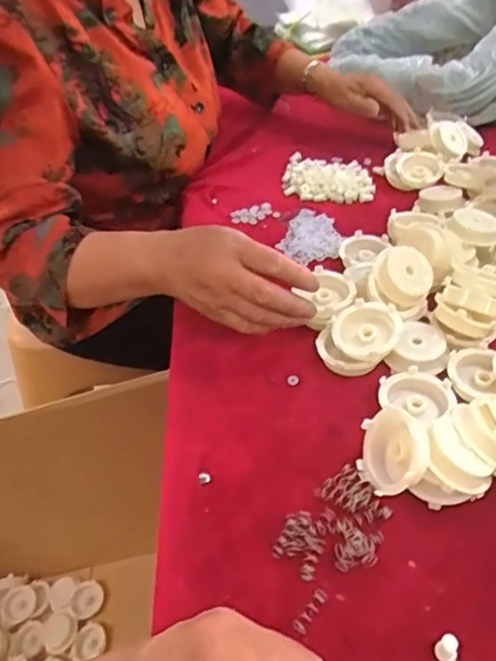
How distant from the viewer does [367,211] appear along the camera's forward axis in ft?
2.30

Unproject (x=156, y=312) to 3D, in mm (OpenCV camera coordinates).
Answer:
(-120, -24, 770)

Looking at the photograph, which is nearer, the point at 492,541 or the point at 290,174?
the point at 492,541

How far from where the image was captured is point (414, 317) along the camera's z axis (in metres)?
0.52

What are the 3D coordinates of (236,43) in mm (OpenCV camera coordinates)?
(-18, -439, 872)

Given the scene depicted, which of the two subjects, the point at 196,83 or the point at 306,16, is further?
the point at 306,16

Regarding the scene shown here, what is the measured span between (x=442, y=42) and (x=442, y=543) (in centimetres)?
89.1

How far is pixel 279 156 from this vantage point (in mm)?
809

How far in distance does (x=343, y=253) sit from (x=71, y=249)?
0.900 feet

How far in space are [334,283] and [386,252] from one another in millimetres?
58

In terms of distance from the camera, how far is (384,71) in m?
0.86

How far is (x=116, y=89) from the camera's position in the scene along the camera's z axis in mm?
629

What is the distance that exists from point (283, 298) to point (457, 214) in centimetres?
25.7

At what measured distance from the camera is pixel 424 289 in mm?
524

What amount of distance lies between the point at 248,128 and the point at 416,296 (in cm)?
48.4

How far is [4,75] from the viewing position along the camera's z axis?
0.54m

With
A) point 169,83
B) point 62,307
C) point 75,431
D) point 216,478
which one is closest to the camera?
point 216,478

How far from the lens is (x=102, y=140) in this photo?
2.019 feet

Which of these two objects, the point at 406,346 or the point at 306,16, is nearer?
the point at 406,346

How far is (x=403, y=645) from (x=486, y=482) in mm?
121

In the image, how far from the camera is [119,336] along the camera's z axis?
2.634ft

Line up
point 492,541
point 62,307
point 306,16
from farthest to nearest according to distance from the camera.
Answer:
1. point 306,16
2. point 62,307
3. point 492,541

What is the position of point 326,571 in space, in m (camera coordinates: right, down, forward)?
(0.050, 0.151, 0.367)
